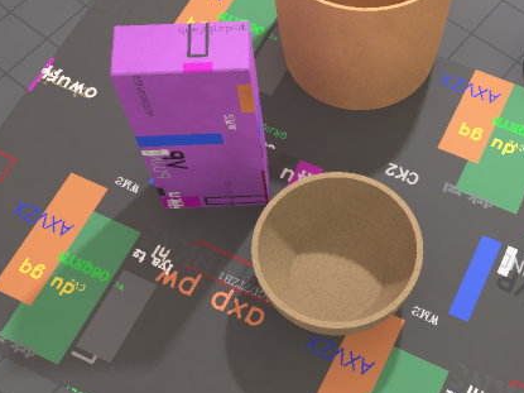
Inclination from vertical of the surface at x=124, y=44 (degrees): 90
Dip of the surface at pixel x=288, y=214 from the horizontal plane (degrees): 74
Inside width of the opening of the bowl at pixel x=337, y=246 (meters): 0.09
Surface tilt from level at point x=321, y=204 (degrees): 69
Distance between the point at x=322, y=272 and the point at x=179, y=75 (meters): 0.16
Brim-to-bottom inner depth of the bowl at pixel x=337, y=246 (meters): 0.04
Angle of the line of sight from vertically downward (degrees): 29
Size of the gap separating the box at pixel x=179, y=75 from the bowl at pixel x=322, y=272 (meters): 0.02
